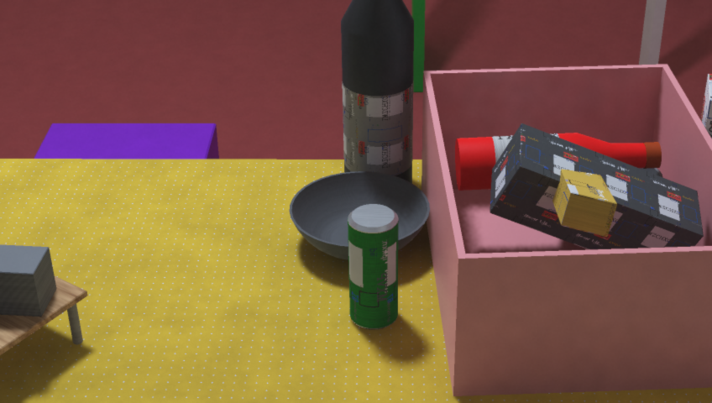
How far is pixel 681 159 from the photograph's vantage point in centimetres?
137.2

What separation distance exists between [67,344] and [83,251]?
0.178 metres

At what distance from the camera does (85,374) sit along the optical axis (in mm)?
1226

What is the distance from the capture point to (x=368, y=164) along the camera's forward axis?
4.818 ft

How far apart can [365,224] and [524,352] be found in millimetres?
207

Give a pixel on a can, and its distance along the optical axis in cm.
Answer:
(373,266), 123.2 cm

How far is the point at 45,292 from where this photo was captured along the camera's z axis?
1.217 m

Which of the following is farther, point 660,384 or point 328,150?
point 328,150

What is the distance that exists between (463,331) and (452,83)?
0.400 meters

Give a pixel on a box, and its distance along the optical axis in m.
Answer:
(633,189), 1.235 m

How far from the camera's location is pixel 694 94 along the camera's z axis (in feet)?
11.836

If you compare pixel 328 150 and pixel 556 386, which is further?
pixel 328 150

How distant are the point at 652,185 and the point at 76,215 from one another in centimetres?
71.1

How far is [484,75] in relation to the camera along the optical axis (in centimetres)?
143.4

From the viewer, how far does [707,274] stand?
111.8 cm

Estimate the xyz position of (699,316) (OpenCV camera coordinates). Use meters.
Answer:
(0.335, 0.113, 1.145)

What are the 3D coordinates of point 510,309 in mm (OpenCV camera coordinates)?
(148, 104, 1132)

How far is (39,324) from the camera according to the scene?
120.3 centimetres

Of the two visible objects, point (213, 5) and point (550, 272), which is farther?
point (213, 5)
